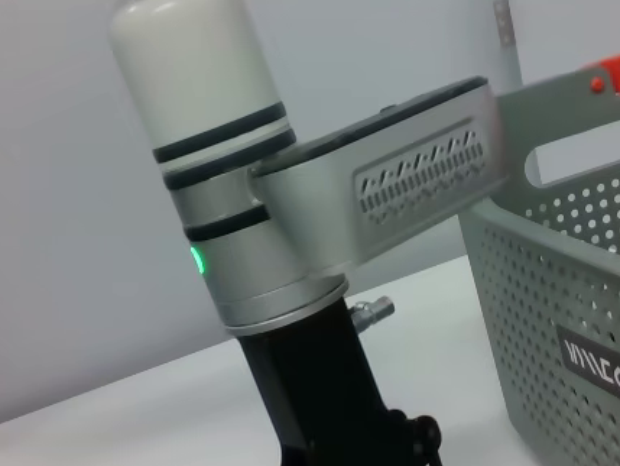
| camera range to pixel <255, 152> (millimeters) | 384 |
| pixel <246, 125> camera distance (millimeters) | 384 |
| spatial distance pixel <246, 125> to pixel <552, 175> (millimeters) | 582 |
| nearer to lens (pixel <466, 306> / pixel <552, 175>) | pixel <466, 306> |
